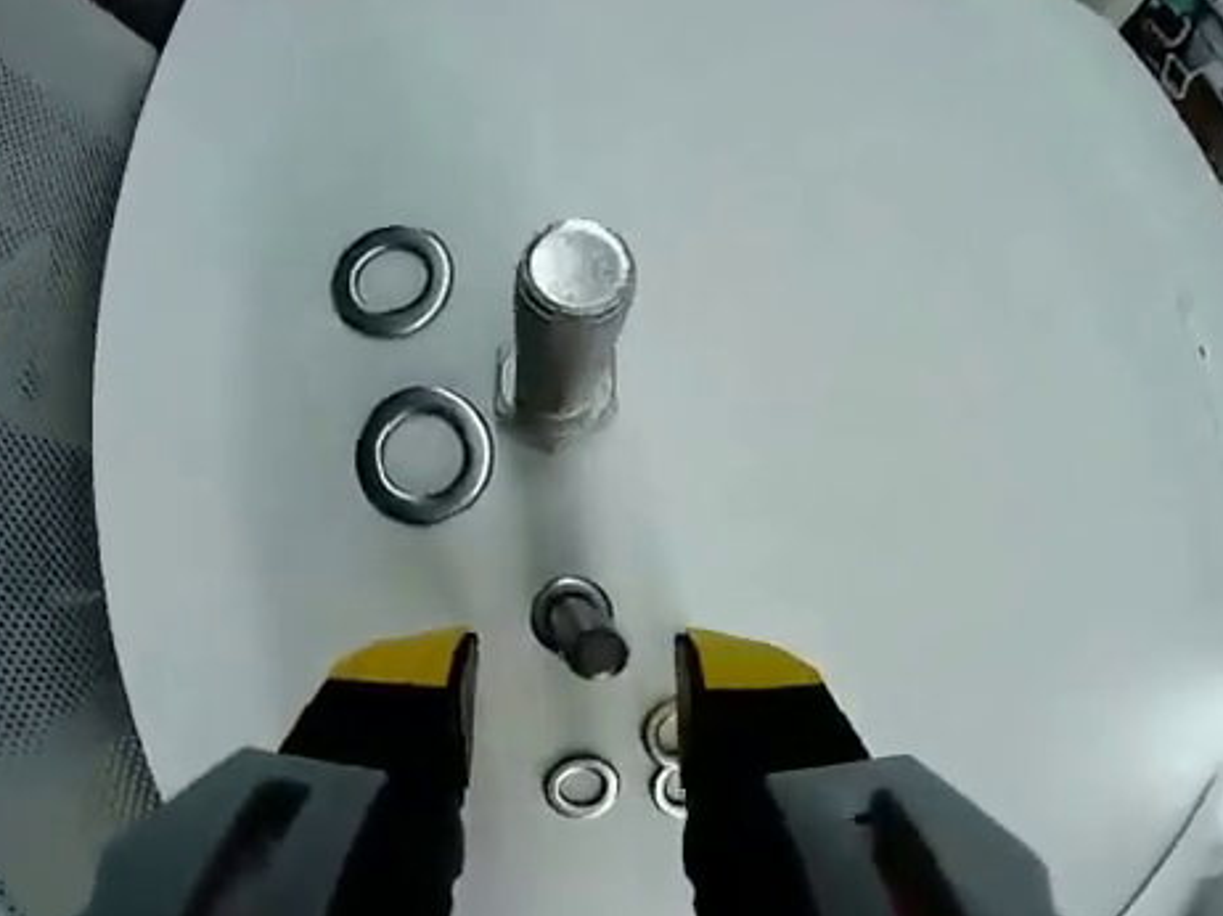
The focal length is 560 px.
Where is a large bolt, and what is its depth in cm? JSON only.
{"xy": [573, 297], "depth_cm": 8.5}
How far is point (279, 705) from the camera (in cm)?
12.2
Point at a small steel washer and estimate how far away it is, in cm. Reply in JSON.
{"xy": [583, 766], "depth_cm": 12.2}
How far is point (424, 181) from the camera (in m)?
0.171
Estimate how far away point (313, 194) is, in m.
0.168
